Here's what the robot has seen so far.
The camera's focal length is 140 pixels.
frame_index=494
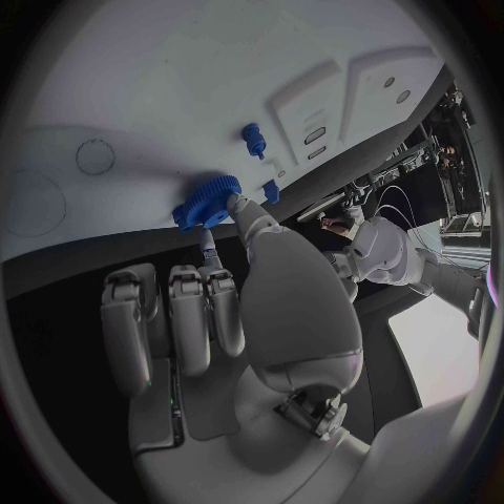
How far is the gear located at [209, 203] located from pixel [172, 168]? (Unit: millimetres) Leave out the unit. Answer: 46
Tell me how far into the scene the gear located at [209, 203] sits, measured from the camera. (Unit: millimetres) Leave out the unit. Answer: 126
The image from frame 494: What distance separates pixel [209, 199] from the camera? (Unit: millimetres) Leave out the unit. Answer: 121
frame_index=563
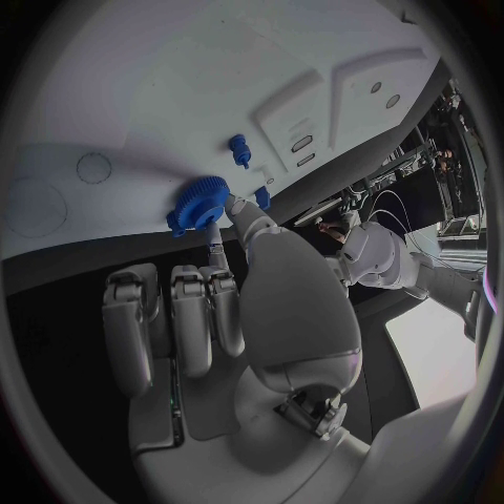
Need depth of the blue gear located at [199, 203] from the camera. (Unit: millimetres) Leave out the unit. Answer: 123
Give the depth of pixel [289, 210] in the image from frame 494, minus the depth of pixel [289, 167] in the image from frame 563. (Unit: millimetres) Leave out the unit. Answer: 299
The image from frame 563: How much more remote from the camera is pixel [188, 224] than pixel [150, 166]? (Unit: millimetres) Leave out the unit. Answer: 66
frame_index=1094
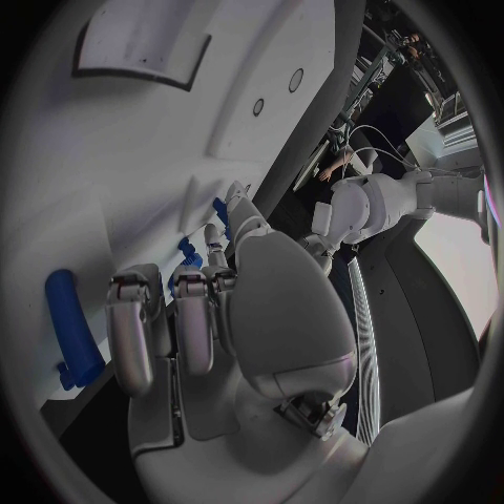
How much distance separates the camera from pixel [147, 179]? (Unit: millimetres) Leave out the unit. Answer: 60
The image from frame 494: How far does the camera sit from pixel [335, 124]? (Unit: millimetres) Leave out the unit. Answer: 100
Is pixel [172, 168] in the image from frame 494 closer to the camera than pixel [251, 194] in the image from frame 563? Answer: Yes
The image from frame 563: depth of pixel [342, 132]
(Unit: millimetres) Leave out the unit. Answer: 113
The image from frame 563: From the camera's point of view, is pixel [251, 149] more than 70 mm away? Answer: Yes
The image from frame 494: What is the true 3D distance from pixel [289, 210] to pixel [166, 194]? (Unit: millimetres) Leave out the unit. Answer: 408
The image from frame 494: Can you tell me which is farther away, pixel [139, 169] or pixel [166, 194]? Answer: pixel [166, 194]
